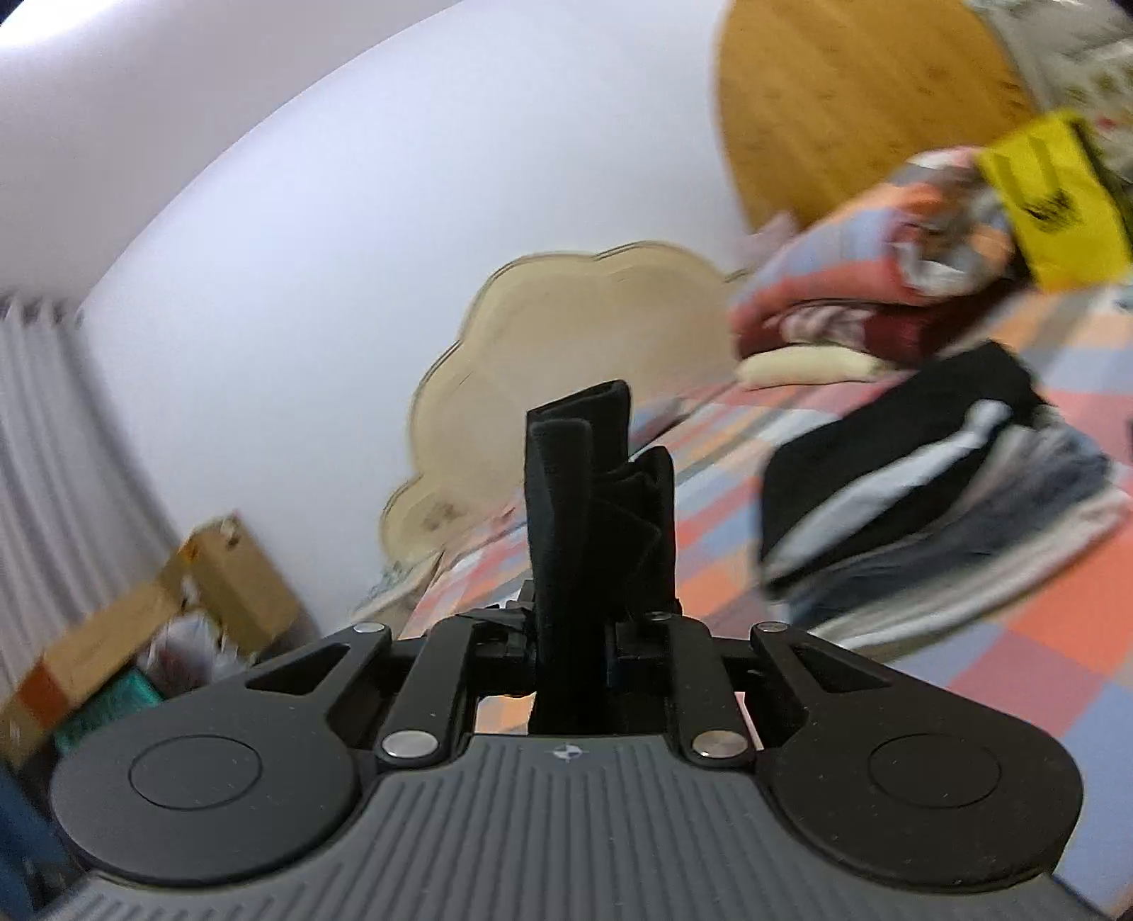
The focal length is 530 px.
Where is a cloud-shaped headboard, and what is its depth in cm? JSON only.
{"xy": [567, 362], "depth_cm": 187.9}
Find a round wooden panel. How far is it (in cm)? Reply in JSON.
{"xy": [850, 93], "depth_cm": 91.2}
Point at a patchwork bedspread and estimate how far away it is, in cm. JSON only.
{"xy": [992, 652], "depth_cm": 22.7}
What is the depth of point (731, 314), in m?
1.441
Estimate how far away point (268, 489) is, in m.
1.868
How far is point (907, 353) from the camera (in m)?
0.703
